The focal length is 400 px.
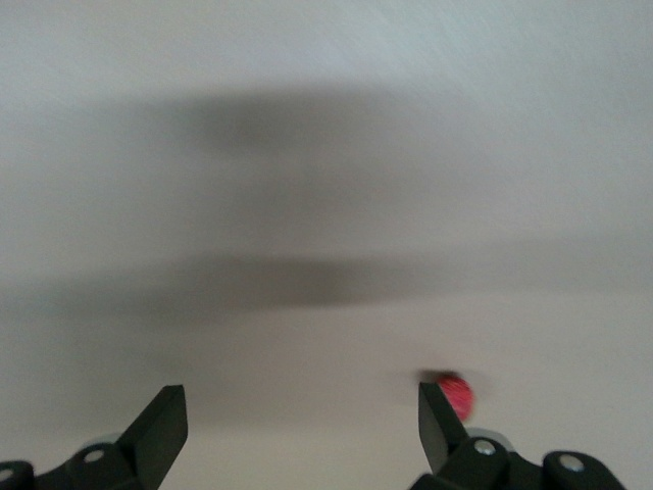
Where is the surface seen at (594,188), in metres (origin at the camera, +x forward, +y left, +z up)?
(0.227, -0.154, 0.034)

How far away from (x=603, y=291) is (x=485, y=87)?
154 mm

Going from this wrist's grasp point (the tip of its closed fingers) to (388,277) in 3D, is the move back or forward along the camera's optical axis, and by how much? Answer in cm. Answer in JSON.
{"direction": "forward", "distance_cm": 9.2}

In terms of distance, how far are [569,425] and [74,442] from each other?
0.400 m

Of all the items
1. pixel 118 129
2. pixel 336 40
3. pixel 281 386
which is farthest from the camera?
pixel 281 386

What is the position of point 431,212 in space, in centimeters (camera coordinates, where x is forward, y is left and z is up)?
(23.8, -6.1, 2.0)

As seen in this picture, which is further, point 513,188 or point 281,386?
point 281,386

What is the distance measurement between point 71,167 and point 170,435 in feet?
0.602

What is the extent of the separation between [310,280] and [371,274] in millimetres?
40

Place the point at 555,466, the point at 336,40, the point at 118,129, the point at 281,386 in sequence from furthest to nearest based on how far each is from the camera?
the point at 281,386
the point at 118,129
the point at 336,40
the point at 555,466

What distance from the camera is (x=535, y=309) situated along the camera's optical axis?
10.24 inches

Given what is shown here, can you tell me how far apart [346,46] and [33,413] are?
0.366 m

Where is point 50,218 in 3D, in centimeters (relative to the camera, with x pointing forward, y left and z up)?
(25.1, 17.9, 1.8)

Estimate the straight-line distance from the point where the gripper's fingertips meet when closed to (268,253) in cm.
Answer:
10.9

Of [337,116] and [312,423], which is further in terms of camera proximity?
[312,423]

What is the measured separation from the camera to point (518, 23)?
197mm

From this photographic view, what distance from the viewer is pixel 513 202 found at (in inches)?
9.17

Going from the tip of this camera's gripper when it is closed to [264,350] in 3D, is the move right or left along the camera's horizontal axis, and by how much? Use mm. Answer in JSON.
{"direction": "left", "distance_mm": 35}

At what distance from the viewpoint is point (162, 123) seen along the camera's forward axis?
0.738ft

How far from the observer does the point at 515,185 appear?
229 millimetres

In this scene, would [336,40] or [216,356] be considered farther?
[216,356]

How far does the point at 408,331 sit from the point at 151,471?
18.7 cm

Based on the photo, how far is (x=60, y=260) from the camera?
0.863 ft

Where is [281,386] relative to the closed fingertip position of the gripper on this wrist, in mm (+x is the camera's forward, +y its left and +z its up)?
(132, 25, -45)

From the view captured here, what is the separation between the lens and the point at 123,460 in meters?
0.105

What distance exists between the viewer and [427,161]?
226 millimetres

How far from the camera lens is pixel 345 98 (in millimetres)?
215
